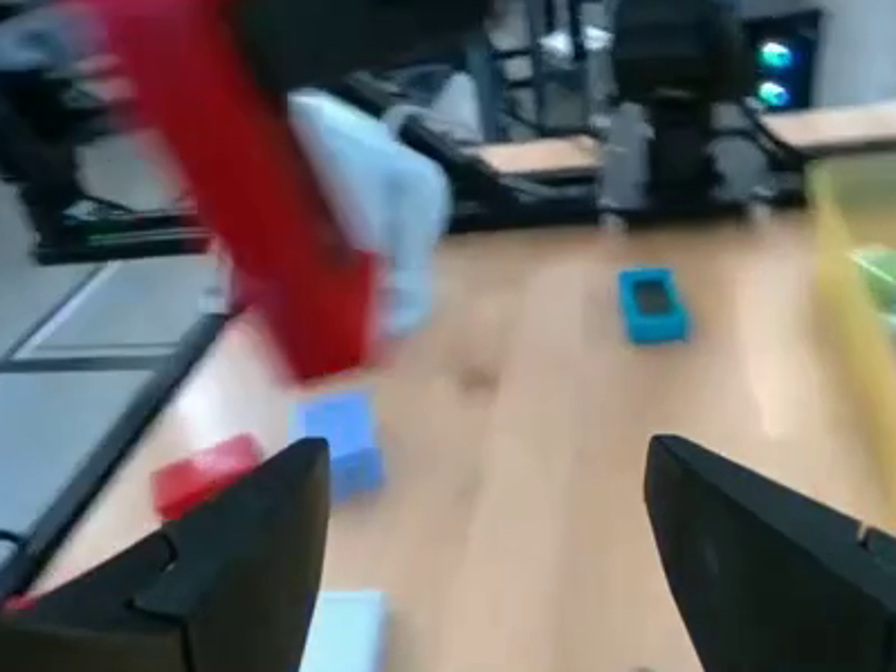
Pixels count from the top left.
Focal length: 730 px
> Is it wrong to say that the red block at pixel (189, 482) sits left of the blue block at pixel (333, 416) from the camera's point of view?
no
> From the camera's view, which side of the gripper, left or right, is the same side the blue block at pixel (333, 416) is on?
left
